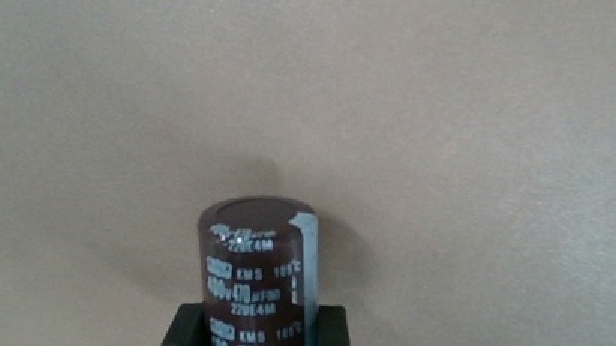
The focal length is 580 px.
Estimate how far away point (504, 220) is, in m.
0.174
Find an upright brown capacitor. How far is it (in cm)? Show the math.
Pixel: (257, 300)
Edge pixels: (204, 301), (316, 301)
Size in pixels = 316 - 204 = 112 px
Actual size: about 2.8 cm
Depth = focal length * actual size / size in pixels = 580 * 2.8 / 112 = 14.5 cm
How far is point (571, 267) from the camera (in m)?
0.174
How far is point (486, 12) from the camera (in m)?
0.169
